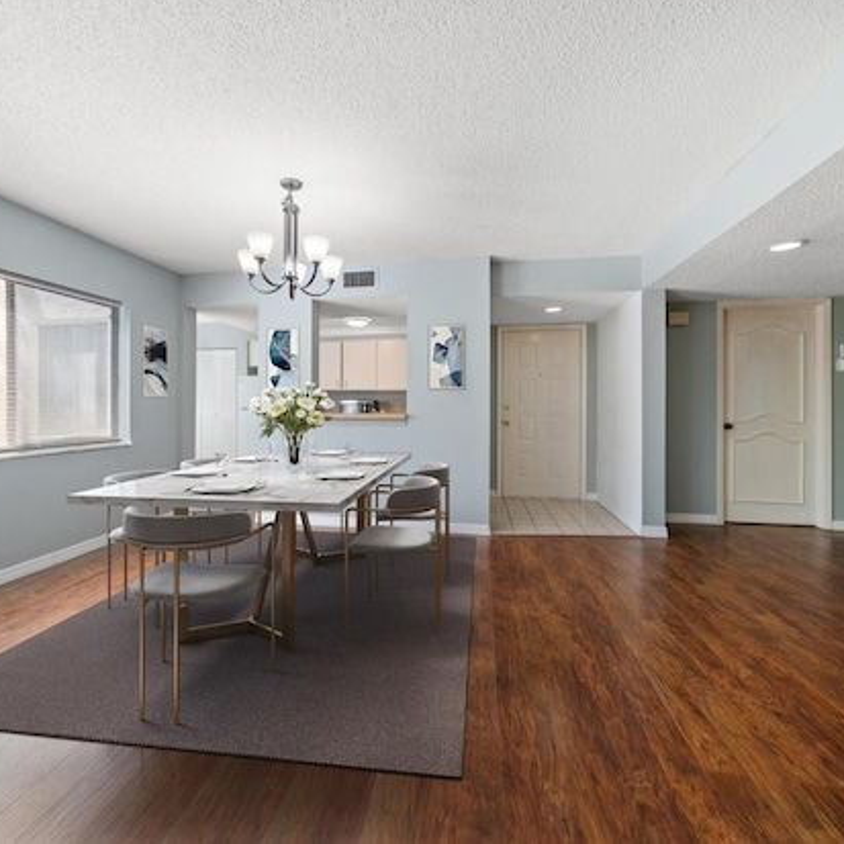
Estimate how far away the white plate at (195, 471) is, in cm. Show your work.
Edges: (170, 474), (221, 468)
True size ≈ 30.2 cm
Size in pixels = √((221 − 170)² + (474 − 468)²) = 51 px
Focal length ≈ 510 px
Depth = focal length × true size ÷ size in pixels = 510 × 30.2 ÷ 51 = 302.0 cm
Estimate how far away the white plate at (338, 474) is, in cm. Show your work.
Edges: (316, 474), (365, 474)
True size ≈ 26.7 cm
Size in pixels = 365 − 316 = 49 px
Depth = focal length × true size ÷ size in pixels = 510 × 26.7 ÷ 49 = 277.9 cm
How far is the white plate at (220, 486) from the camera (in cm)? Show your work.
Edges: (190, 488), (259, 488)
True size ≈ 31.8 cm
Size in pixels = 259 − 190 = 69 px
Depth = focal length × true size ÷ size in pixels = 510 × 31.8 ÷ 69 = 235.0 cm
